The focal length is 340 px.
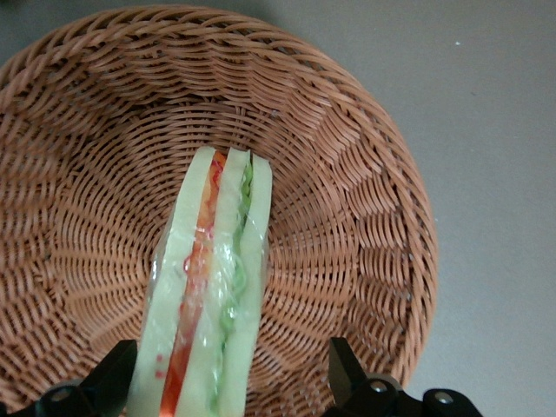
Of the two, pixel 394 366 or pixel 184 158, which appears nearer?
pixel 394 366

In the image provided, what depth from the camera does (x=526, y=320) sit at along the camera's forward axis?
0.798 ft

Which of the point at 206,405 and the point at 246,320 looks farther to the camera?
the point at 246,320

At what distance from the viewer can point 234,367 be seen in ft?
0.45

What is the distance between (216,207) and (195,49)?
88mm

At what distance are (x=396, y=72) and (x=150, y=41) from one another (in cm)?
15.0

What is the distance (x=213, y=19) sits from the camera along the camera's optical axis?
0.553ft

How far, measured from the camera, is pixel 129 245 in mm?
232

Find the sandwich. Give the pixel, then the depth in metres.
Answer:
[213,296], 0.144 metres

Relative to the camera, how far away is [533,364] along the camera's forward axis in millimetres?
249

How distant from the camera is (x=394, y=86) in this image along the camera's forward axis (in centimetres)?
22.0

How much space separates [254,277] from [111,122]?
5.72 inches

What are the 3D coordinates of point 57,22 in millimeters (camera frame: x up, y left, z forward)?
(127, 148, 224)

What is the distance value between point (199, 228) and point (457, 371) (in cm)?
22.5

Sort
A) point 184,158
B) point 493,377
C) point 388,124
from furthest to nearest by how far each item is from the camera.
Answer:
point 493,377, point 184,158, point 388,124

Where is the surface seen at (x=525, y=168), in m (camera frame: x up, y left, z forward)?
(0.030, -0.165, 0.225)

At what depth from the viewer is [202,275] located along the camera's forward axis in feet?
0.49

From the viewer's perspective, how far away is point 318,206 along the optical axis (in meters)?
0.22
